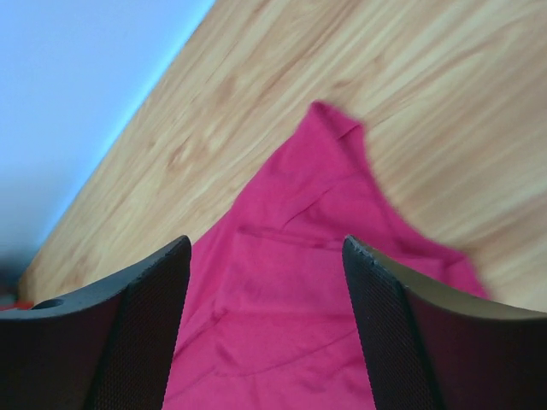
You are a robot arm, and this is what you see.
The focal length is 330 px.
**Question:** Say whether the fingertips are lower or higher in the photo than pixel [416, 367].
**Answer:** higher

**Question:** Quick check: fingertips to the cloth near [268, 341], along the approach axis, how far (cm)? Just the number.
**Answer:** 2.1

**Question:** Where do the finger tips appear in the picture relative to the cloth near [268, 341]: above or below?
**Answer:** above

